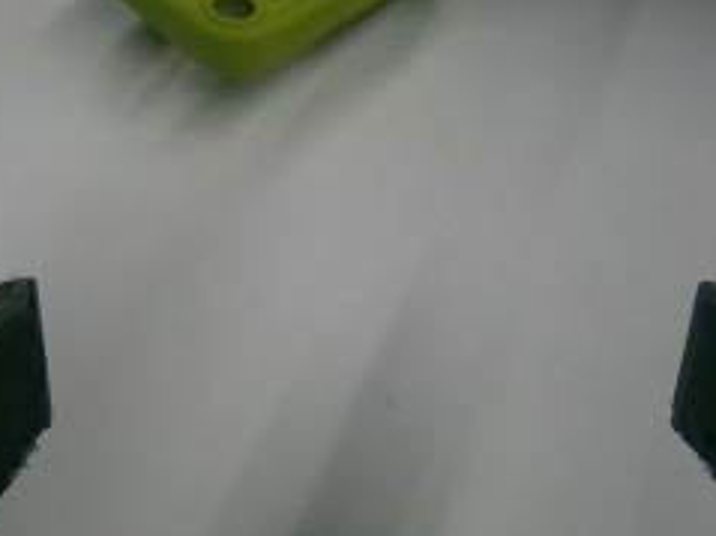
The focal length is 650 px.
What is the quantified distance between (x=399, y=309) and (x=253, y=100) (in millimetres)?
87

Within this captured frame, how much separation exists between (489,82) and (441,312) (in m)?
0.097

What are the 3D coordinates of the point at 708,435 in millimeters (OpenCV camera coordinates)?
(45, 22, 89)

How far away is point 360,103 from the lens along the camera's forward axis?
220 mm

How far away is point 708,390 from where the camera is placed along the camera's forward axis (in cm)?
8.8

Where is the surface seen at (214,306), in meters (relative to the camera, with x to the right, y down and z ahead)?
(-0.039, 0.010, 0.173)

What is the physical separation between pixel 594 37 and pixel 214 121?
0.153 metres

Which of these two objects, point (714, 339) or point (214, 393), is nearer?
point (714, 339)

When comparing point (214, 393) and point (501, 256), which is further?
point (501, 256)

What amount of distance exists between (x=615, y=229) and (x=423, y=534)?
0.115 m

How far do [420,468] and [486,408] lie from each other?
0.081ft

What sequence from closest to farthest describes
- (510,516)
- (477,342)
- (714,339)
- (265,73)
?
(714,339) < (510,516) < (477,342) < (265,73)

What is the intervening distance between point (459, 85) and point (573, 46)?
5.4 centimetres

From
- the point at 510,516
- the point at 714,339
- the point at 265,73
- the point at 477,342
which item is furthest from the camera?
the point at 265,73

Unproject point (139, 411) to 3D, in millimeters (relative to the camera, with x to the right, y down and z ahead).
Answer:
(-53, 35, 155)

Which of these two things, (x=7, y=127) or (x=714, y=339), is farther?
(x=7, y=127)

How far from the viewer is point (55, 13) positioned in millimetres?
218

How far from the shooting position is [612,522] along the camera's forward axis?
0.163m

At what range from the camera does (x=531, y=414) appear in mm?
174

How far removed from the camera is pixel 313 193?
0.197m

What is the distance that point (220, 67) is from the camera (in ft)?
0.636

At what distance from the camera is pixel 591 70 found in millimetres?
249

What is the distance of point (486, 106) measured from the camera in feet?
0.752
